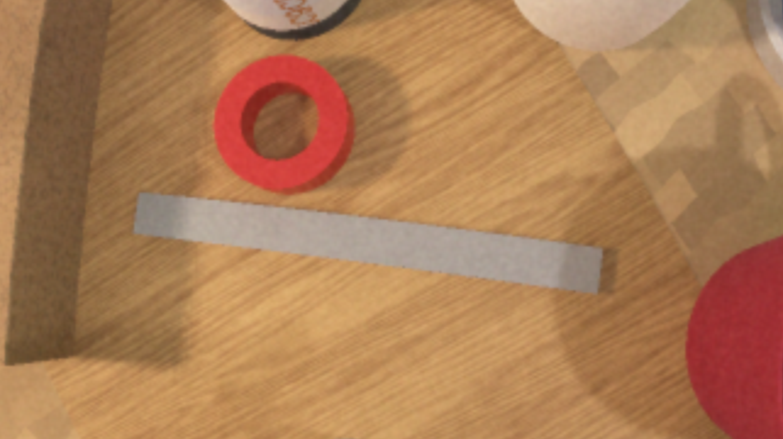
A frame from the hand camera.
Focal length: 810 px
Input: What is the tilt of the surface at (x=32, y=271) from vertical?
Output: 0 degrees
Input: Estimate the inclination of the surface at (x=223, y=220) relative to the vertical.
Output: 90 degrees
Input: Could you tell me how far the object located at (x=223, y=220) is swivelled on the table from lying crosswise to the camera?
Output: 8 degrees
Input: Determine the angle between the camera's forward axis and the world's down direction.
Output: 9 degrees
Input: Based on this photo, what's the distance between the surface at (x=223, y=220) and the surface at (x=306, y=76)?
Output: 7 cm
